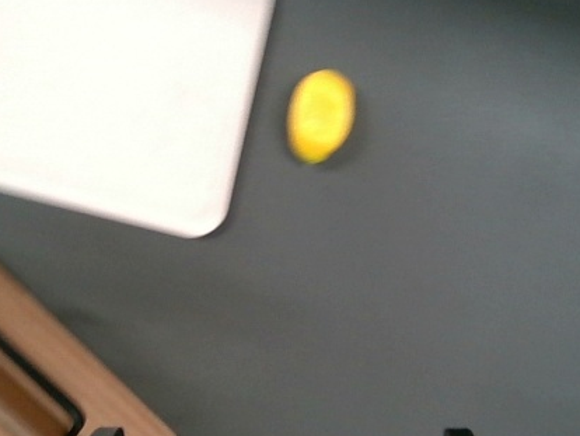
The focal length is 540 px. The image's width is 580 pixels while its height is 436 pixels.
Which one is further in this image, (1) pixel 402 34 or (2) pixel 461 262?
(2) pixel 461 262

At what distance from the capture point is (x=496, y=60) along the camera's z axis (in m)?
0.522

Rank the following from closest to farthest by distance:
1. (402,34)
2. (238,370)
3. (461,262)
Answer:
(402,34), (461,262), (238,370)

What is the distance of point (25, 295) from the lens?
1.975 feet

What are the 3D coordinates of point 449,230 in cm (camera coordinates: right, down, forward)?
(16.5, 1.3, 55.4)

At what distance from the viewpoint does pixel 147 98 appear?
55.1 cm

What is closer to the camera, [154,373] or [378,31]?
[378,31]

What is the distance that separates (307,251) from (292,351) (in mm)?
115

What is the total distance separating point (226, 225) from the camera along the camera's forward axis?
570 mm

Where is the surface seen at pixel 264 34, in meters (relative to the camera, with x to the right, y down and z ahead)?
(-0.024, -0.176, 0.532)

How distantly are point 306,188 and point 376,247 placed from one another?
0.096 m

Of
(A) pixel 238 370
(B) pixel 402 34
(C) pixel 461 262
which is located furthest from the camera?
(A) pixel 238 370

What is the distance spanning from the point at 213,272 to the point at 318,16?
27.9 centimetres

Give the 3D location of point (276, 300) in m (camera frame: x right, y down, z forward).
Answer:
(-0.014, 0.090, 0.582)

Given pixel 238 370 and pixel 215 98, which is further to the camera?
pixel 238 370

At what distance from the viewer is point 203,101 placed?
1.796 feet

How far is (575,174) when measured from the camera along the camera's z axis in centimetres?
53.4

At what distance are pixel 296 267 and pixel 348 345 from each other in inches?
4.16

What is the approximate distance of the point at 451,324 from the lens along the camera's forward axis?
0.572m

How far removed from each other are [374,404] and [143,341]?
27.0 centimetres

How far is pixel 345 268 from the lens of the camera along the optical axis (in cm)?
56.9

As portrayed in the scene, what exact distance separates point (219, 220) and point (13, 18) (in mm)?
278

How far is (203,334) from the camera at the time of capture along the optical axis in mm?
595
